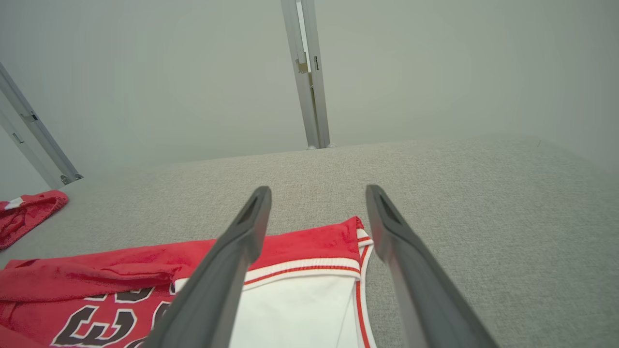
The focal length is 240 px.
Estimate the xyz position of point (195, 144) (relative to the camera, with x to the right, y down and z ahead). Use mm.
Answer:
(-395, -98, 826)

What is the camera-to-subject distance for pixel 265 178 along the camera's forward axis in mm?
389

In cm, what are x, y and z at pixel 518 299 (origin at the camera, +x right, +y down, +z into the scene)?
(16.1, 9.8, 17.9)

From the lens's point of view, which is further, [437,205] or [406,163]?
[406,163]

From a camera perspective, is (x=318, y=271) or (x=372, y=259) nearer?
(x=318, y=271)

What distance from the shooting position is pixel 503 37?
1.836 ft

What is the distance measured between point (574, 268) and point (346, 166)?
0.270m

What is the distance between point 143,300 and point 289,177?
9.08 inches

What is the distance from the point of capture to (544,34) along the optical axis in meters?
0.541

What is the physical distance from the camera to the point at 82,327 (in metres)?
0.214

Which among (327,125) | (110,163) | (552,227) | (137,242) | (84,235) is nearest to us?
(552,227)

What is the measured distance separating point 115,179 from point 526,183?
28.13 inches

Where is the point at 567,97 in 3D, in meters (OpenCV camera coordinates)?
(0.683, -0.202, 0.604)

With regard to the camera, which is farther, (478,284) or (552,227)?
(552,227)

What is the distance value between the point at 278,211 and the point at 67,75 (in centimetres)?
93.2

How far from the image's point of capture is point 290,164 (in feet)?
1.379

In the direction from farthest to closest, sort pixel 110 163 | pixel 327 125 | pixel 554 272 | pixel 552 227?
pixel 110 163
pixel 327 125
pixel 552 227
pixel 554 272

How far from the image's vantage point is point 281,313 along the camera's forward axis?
7.39 inches

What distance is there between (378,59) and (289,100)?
0.879ft

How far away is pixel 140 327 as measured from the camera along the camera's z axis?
8.09 inches

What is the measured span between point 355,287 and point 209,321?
0.551ft

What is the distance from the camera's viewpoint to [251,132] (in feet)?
2.550

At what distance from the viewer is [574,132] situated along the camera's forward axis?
64.8 cm
